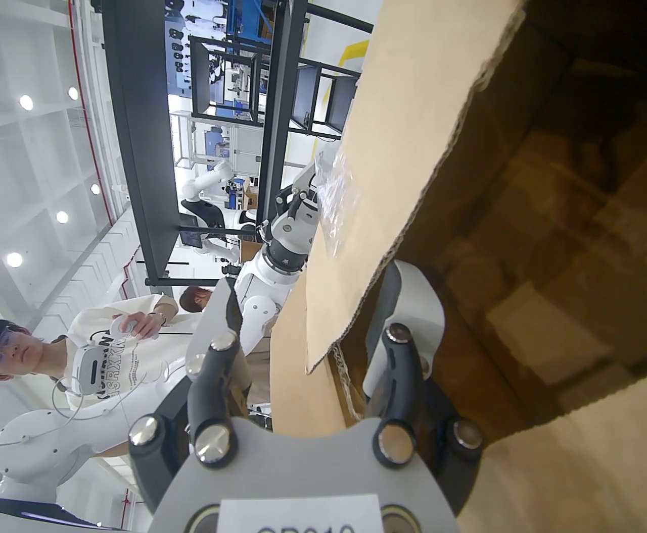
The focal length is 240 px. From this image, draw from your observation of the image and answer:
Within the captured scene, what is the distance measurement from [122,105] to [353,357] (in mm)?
625

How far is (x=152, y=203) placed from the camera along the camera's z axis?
61.7 cm

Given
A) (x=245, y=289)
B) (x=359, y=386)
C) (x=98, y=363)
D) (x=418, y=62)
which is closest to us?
(x=418, y=62)

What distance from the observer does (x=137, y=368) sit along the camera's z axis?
71.3cm

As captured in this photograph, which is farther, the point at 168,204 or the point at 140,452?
the point at 168,204

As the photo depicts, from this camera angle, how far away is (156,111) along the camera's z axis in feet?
2.000

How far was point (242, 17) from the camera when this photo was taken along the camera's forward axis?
6.664 feet

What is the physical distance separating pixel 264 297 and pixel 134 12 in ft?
2.048

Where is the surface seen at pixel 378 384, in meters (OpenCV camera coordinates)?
(0.021, 0.044, 0.086)

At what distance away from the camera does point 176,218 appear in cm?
82.2

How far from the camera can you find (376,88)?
0.120 m

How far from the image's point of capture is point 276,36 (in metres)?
0.647

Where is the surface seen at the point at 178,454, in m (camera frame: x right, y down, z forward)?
(-0.039, 0.054, 0.066)

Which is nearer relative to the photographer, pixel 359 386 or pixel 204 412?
pixel 204 412

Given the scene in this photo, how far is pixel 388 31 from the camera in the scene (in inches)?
4.43

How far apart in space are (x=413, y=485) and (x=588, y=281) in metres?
0.184

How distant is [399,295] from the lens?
0.092 metres

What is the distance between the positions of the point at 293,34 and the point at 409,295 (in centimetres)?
58.2

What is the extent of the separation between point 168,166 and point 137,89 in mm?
247

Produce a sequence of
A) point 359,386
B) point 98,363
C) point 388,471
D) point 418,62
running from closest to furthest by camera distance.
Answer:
point 388,471
point 418,62
point 359,386
point 98,363

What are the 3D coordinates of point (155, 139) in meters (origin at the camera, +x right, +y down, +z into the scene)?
(-0.422, -0.316, 0.610)

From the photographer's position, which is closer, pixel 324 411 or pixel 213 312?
pixel 213 312

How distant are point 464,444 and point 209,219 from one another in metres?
1.402
